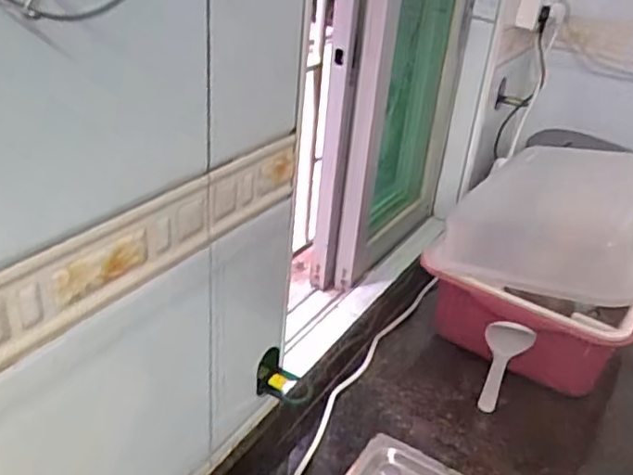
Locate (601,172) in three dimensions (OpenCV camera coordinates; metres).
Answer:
(0.594, -0.136, 1.269)

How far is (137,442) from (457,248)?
2.096 feet

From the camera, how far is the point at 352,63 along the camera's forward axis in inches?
41.51

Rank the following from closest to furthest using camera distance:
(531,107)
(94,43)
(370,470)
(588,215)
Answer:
(94,43) < (370,470) < (588,215) < (531,107)

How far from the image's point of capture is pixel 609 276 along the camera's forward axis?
113.3 centimetres

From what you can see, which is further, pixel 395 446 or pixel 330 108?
pixel 330 108

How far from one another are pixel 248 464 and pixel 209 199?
0.49m

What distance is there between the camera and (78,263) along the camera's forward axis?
1.525 ft

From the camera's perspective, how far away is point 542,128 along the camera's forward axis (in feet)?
6.04

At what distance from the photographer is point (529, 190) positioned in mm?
1137

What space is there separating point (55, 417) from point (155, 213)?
52.4 cm

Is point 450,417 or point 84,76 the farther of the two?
point 450,417

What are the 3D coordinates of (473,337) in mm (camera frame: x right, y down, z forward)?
(280, 178, 1094)

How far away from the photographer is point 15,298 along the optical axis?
428 mm

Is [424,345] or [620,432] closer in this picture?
[620,432]

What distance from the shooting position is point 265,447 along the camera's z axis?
35.96 inches

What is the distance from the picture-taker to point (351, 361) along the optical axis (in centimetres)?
106.5

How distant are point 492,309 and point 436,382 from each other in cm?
15.9

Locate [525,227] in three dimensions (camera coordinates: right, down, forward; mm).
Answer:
(374, -17, 1094)

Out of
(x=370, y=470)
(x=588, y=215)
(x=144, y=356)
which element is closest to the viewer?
(x=370, y=470)

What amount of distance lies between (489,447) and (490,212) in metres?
0.40

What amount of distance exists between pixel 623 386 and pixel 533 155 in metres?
0.48

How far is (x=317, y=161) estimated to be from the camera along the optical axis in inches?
52.12
